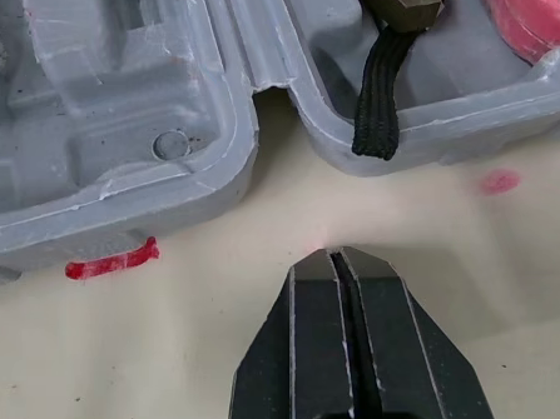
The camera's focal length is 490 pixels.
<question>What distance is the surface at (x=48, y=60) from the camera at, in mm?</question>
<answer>103</answer>
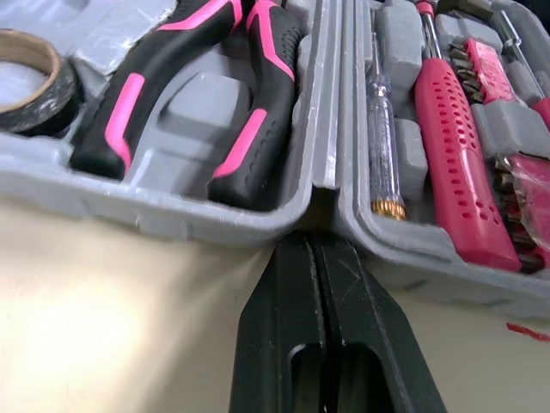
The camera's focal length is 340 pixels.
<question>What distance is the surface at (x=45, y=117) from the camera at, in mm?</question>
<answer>82</answer>
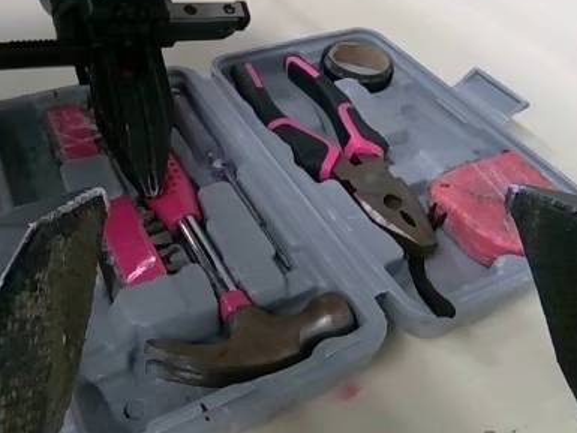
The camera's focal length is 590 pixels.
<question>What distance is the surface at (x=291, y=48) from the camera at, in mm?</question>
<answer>345</answer>
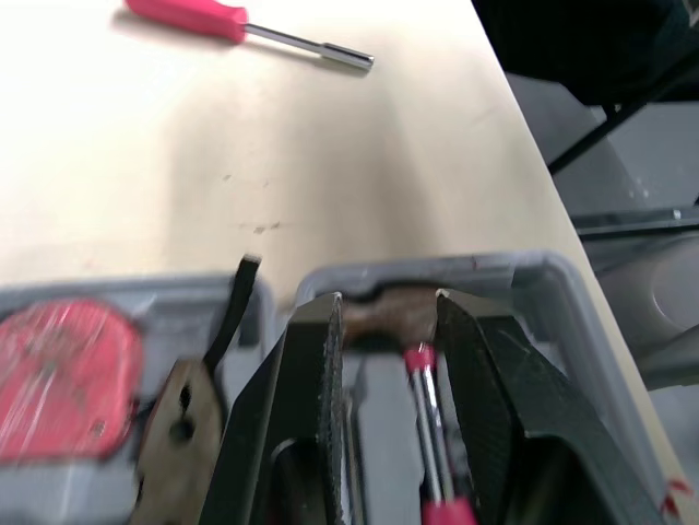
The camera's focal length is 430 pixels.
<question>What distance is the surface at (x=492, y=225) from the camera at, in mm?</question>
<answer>217</answer>
